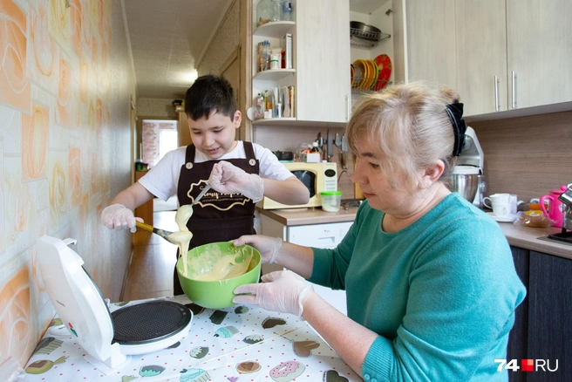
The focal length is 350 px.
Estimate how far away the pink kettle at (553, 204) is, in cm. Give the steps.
Edge pixels: (561, 185), (557, 227)
Real span ≈ 21.3 cm
Span in the image = √((561 − 557)² + (227 − 185)²) = 42 px
Distance = focal length × real span / span in the image = 350 × 21.3 / 42 = 177.5 cm
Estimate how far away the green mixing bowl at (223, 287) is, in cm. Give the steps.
Edge pixels: (175, 268), (261, 268)
Real span ≈ 21.6 cm
Span in the image = 261 − 175 = 86 px
Distance = focal length × real span / span in the image = 350 × 21.6 / 86 = 87.9 cm
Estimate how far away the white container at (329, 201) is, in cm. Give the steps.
Edge pixels: (331, 190), (331, 212)
Real span ≈ 14.4 cm
Span in the image = 212 − 190 = 22 px
Distance = focal length × real span / span in the image = 350 × 14.4 / 22 = 229.1 cm
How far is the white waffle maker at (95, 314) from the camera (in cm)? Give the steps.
Edge pixels: (36, 242), (187, 334)
Real span ≈ 34.6 cm
Span in the image = √((187 − 36)² + (334 − 242)²) = 177 px
Distance = focal length × real span / span in the image = 350 × 34.6 / 177 = 68.4 cm
